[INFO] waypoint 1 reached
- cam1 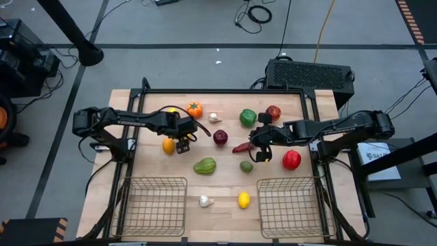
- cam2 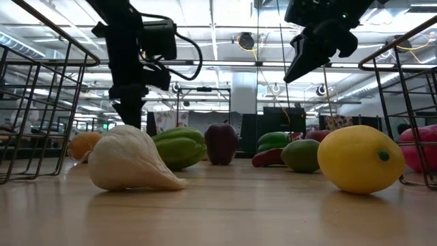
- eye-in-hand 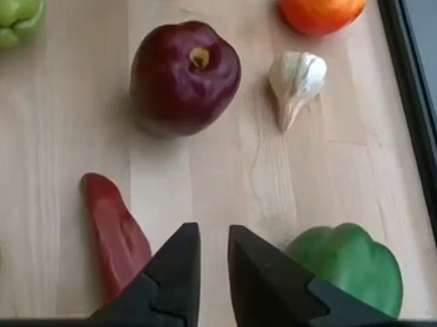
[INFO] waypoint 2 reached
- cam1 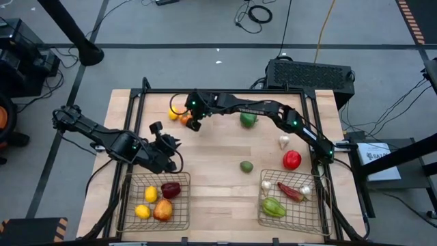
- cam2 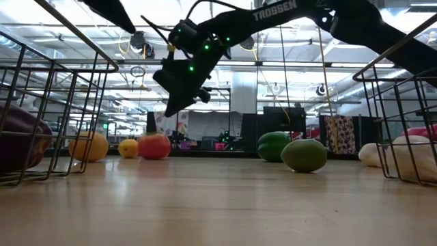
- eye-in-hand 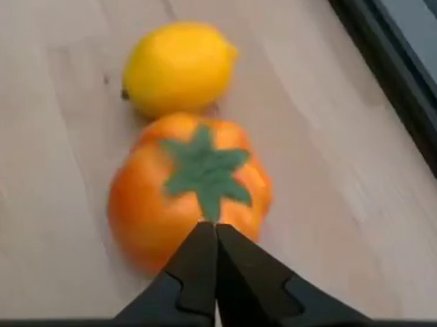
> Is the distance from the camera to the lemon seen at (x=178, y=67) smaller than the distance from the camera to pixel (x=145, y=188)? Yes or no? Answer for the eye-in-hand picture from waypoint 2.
No
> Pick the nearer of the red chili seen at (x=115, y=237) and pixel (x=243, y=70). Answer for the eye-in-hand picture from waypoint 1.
The red chili seen at (x=115, y=237)
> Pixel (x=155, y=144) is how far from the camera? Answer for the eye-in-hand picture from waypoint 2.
About 171 millimetres
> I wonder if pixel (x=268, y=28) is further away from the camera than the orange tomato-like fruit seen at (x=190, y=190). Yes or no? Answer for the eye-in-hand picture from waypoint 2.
Yes
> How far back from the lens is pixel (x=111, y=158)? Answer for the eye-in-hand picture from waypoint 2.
About 220 millimetres
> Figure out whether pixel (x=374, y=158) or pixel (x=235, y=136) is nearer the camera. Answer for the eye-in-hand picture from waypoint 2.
Pixel (x=235, y=136)
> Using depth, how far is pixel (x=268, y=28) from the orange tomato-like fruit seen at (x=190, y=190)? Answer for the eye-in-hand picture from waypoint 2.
About 161 millimetres
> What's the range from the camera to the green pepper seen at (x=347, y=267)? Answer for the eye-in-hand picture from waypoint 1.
About 245 millimetres
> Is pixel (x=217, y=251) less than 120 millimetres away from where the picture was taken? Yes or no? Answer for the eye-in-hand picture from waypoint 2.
Yes
